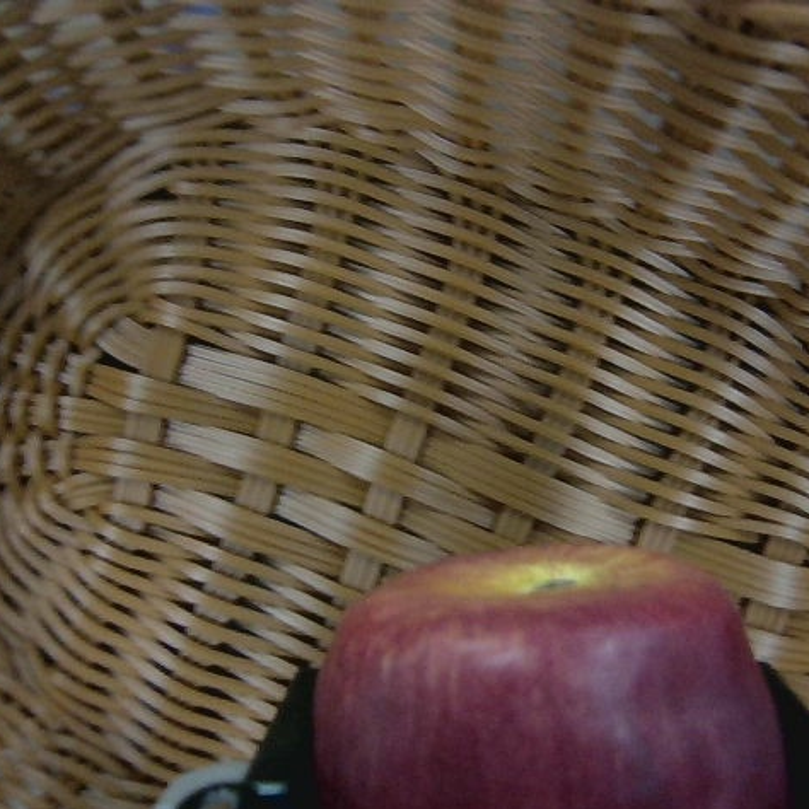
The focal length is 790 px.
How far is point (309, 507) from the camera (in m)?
0.201
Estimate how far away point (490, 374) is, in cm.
20.2
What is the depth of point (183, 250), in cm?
19.8
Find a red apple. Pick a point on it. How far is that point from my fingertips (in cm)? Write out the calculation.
Where the fingertips would meet: pixel (529, 695), depth ~ 16.0 cm
Red apple: pixel (533, 681), depth ~ 11.2 cm
Ahead = object depth - fingertip depth = 11.2 - 16.0 = -4.8 cm
Right of the fingertips ~ -0.3 cm
Down from the fingertips ~ -1.9 cm
Total distance = sqrt(ahead**2 + right**2 + down**2) = sqrt((-4.8)**2 + (-0.3)**2 + (-1.9)**2) = 5.2 cm
